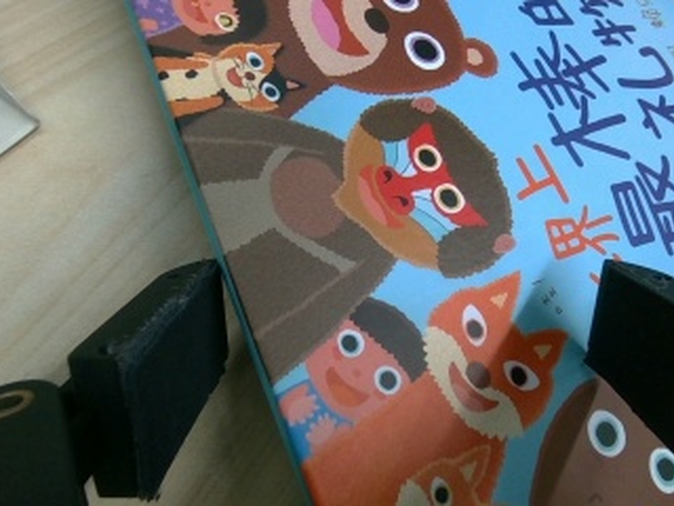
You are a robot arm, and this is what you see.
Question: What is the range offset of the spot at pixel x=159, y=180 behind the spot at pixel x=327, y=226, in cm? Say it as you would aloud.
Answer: Three centimetres

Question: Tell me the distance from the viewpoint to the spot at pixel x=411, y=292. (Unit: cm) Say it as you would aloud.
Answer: Nine centimetres

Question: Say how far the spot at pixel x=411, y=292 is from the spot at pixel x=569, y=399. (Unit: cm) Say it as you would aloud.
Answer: Four centimetres

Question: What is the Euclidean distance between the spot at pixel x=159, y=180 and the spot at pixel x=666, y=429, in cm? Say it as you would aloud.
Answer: Twelve centimetres

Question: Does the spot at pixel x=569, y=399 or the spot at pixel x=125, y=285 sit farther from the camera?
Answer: The spot at pixel x=125, y=285

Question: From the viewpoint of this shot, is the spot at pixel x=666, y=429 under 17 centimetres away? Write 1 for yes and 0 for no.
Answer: 1

